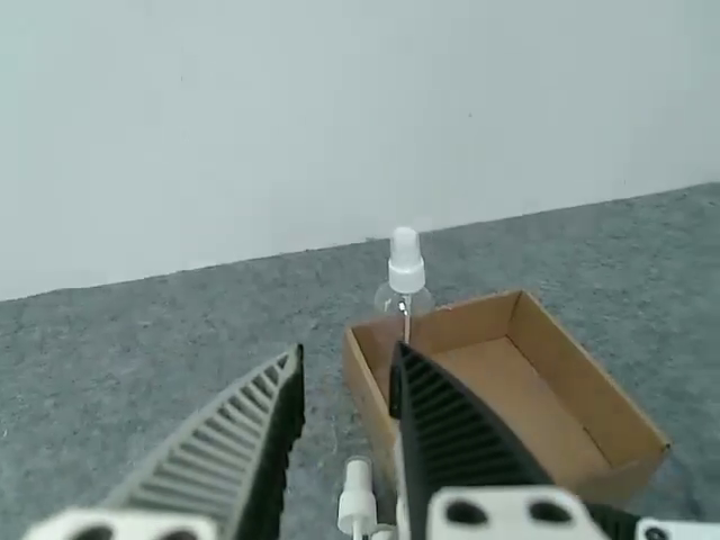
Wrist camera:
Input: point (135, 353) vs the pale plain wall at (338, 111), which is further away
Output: the pale plain wall at (338, 111)
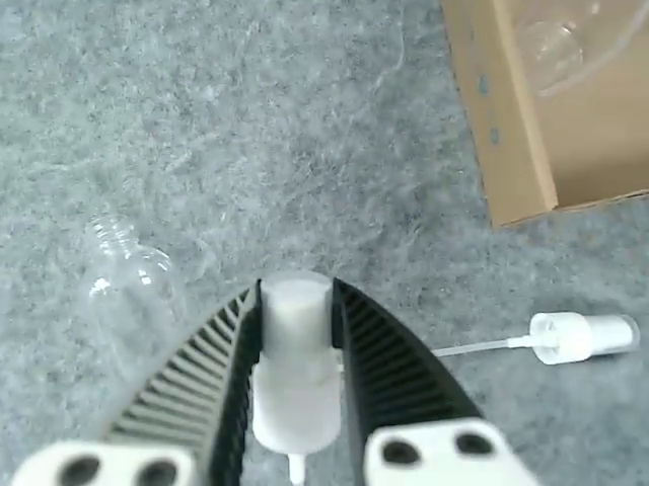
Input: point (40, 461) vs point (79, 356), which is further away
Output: point (79, 356)
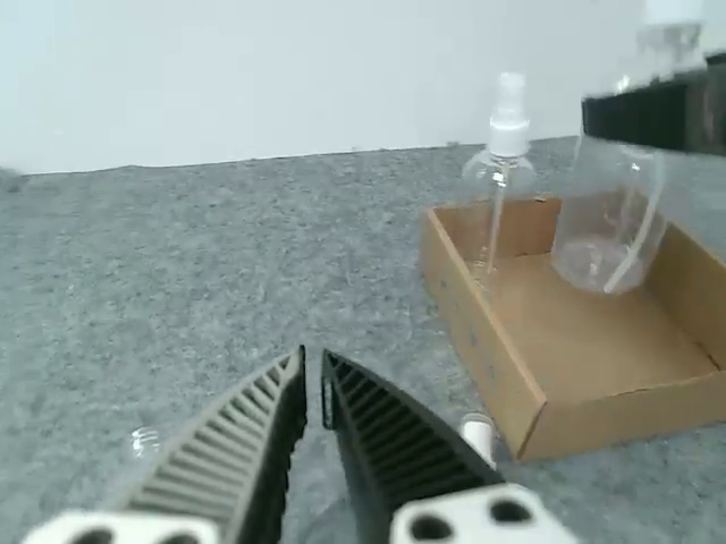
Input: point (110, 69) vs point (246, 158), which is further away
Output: point (246, 158)
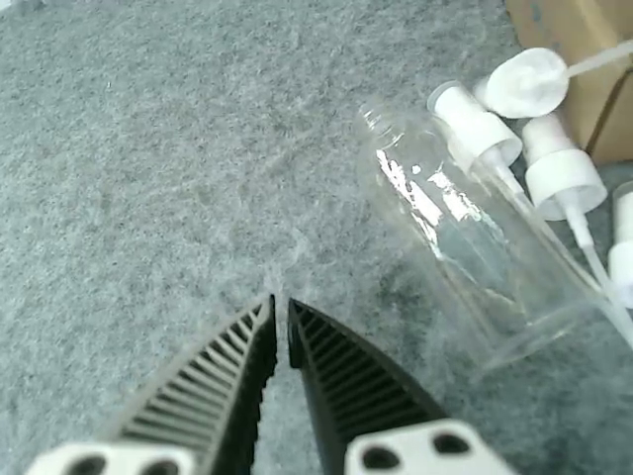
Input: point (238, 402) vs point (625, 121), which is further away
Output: point (625, 121)
